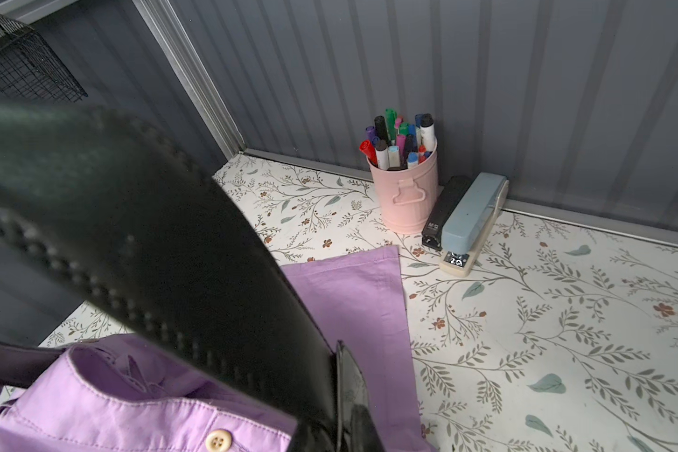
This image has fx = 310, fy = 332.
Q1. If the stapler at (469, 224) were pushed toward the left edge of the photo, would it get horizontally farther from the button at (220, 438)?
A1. No.

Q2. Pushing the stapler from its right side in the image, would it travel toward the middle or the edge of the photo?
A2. The middle.

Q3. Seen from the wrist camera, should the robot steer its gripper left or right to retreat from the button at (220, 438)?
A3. Right.

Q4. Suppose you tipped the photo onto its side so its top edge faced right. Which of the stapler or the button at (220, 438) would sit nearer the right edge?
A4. The stapler.

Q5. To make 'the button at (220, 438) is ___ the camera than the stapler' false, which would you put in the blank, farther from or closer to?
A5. Farther from.

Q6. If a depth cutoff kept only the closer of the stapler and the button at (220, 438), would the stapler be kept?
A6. No.

